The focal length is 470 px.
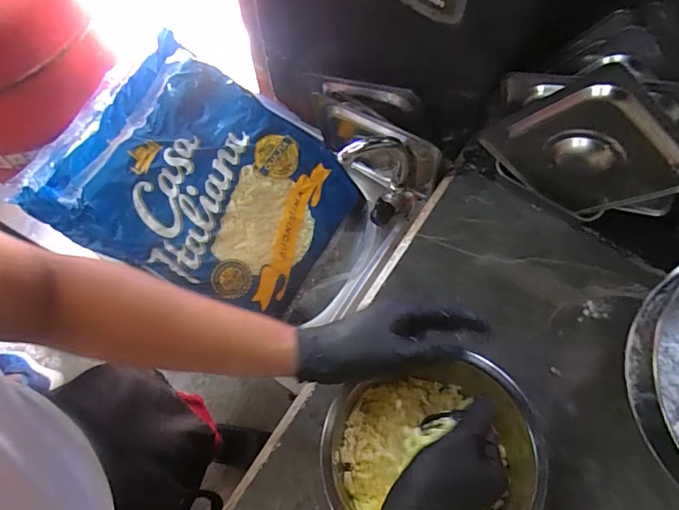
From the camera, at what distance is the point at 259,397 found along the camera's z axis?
141.7 centimetres

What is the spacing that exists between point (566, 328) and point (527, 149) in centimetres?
21.2

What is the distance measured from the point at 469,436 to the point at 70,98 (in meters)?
0.64

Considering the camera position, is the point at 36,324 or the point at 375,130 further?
the point at 375,130

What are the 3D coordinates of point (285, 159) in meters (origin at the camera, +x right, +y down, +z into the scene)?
(-0.078, -0.135, 0.668)

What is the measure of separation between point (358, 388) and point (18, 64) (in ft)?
1.84

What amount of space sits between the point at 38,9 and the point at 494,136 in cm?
54.5

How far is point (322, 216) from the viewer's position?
0.70m

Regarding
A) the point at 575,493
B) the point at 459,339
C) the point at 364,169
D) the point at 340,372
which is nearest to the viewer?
the point at 340,372

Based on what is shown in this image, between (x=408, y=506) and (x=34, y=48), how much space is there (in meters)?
0.64

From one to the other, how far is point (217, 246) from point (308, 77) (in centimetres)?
24.8

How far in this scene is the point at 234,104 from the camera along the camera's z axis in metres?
0.66

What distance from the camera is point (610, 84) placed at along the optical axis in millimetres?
425

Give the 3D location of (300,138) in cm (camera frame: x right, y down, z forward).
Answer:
(-5.9, -17.0, 69.4)

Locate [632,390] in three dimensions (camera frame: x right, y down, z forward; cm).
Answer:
(25.5, 11.9, 40.7)

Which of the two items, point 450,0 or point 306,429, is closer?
point 450,0

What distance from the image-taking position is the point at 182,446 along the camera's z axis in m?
0.70

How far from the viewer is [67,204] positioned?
1.944ft

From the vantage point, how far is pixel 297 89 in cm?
63.8

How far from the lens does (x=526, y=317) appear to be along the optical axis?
0.56 metres

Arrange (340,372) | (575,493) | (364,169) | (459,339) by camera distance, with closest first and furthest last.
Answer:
1. (340,372)
2. (459,339)
3. (575,493)
4. (364,169)

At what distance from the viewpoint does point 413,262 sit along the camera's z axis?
1.886 feet

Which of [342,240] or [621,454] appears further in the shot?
[342,240]
